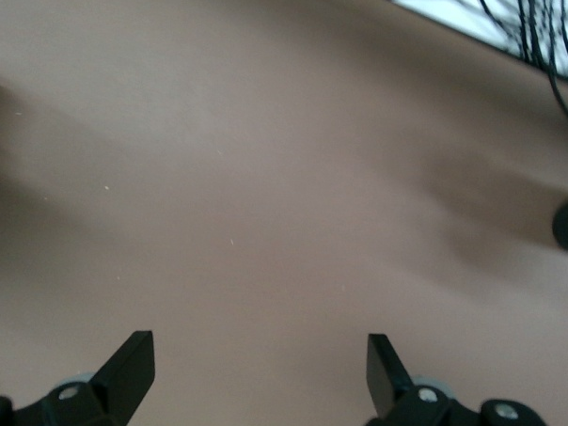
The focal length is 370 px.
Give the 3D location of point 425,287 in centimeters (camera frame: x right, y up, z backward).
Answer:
(22.6, -11.8, -57.6)

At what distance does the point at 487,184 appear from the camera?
567mm

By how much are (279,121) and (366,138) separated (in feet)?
0.457

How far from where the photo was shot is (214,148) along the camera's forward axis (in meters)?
0.582

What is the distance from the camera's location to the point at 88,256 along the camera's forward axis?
0.597 metres

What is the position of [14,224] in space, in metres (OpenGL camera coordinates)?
(-0.444, -0.019, -0.600)

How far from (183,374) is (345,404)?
268 mm

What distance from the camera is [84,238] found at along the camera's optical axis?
59.6 cm

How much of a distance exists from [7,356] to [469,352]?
76.0 centimetres

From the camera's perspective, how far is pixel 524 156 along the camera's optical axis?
563 millimetres

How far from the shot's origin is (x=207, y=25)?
1.893 ft

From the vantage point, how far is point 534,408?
22.68 inches

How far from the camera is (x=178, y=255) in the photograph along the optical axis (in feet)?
1.937

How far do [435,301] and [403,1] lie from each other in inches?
18.81

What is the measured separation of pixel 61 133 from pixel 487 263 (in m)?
0.718

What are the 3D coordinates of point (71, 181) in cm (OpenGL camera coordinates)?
(-34.8, 5.1, -59.3)

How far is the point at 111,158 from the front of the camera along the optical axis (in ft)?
1.934

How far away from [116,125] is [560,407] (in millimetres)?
845
